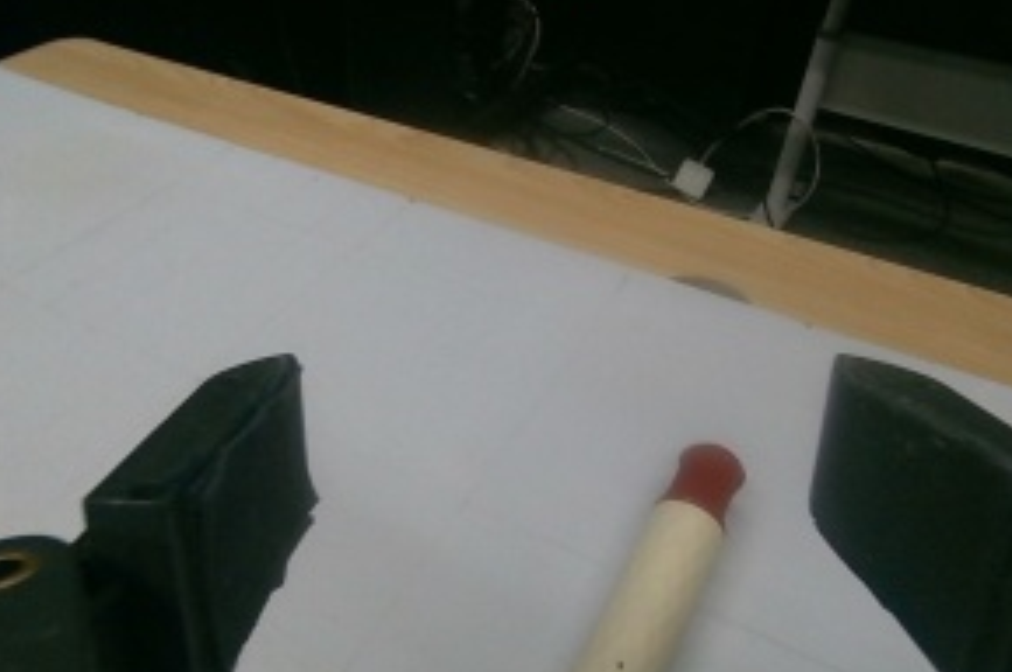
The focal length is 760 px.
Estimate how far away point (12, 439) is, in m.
0.272
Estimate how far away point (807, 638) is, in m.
0.221
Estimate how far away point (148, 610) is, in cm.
6.8
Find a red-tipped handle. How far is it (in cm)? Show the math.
Location: (635, 638)
Edges: (599, 615), (675, 653)
Apparent size = √((675 - 599)² + (653 - 615)²) = 85 px
Real size ≈ 2.2 cm
Depth = focal length · real size / apparent size = 760 · 2.2 / 85 = 19.7 cm
